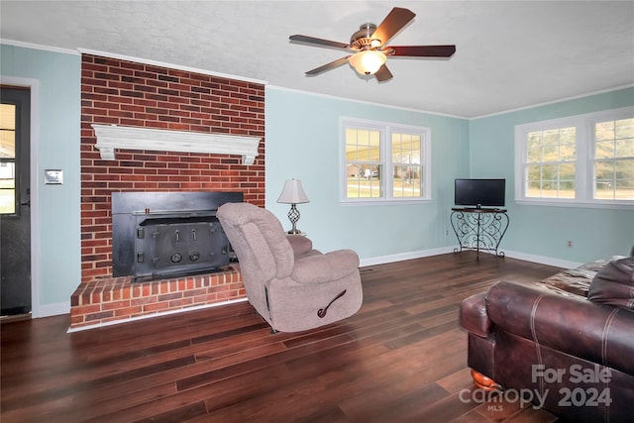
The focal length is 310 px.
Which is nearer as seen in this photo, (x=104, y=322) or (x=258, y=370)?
(x=258, y=370)

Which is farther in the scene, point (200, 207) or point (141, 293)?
point (200, 207)

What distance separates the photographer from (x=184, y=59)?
10.5ft

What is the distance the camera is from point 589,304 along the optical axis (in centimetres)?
134

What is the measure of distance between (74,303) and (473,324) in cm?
303

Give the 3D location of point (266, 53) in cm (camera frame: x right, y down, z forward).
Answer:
(-49, -155, 307)

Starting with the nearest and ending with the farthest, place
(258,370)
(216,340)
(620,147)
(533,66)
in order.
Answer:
(258,370) < (216,340) < (533,66) < (620,147)

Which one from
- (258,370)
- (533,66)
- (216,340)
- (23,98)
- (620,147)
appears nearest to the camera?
(258,370)

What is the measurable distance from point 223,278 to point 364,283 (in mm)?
1707

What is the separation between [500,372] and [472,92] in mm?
3888

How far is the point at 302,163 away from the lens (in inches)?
168

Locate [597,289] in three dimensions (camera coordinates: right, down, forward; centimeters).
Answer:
(124, 35, 138)

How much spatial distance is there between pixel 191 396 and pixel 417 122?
5.03 m

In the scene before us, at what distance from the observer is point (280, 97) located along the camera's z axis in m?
4.09

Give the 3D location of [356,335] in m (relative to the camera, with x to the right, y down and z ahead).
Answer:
(0.32, 1.00, 2.51)

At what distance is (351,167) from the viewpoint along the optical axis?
4.78m

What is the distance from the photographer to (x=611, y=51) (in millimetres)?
3049

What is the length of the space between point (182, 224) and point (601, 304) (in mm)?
3233

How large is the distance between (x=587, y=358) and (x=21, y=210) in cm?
426

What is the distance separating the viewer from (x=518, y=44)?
288 centimetres

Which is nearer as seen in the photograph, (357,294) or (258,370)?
(258,370)

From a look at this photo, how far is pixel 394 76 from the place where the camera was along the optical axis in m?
3.71

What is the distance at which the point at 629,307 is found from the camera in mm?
1265
